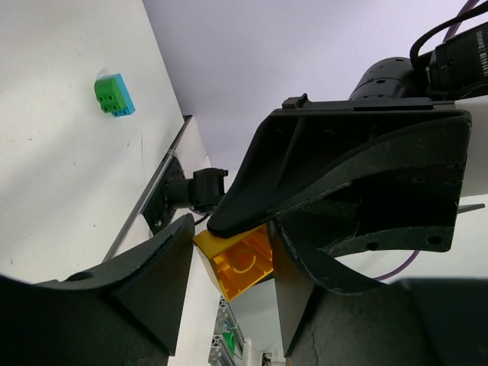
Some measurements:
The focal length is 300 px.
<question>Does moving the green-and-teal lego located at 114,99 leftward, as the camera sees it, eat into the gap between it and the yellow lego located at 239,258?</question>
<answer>No.</answer>
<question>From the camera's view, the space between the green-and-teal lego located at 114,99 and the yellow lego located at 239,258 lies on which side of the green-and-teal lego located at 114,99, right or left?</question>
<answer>Right.</answer>
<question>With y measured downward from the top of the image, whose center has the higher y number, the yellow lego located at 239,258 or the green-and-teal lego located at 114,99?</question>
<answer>The yellow lego.</answer>
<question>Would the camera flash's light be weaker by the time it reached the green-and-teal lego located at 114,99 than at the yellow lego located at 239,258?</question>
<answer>Yes.</answer>
